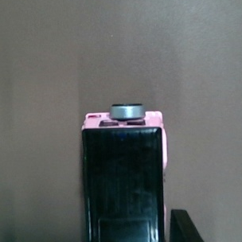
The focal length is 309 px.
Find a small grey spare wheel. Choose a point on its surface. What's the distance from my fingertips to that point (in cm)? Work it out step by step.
Where the fingertips would meet: pixel (82, 216), depth: about 16.4 cm
Small grey spare wheel: pixel (126, 111), depth: about 17.3 cm
Ahead = object depth - fingertip depth = 17.3 - 16.4 = 0.9 cm
Right of the fingertips: about 2.4 cm
Down from the fingertips: about -5.5 cm
Total distance = sqrt(ahead^2 + right^2 + down^2) = sqrt(0.9^2 + 2.4^2 + (-5.5)^2) = 6.1 cm
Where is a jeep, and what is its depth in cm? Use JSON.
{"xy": [125, 207], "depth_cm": 16.1}
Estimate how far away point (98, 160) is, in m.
0.162
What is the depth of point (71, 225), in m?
0.215
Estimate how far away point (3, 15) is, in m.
0.215
